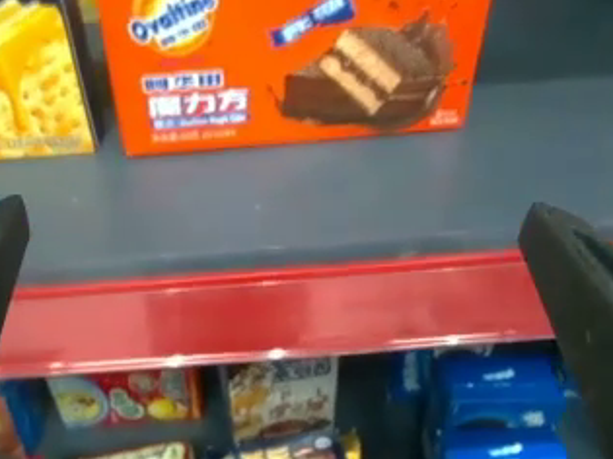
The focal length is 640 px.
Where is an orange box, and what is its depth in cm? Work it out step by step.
Pixel: (294, 22)
Edges: (106, 42), (488, 10)
Size in pixels = sqrt((488 - 106)^2 + (42 - 10)^2) = 383 px
Real size ≈ 17.4 cm
Distance from the camera = focal length * real size / size in pixels = 640 * 17.4 / 383 = 29.1 cm
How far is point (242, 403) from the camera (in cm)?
62.8
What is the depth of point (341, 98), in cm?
31.6
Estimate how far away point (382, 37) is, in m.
0.296
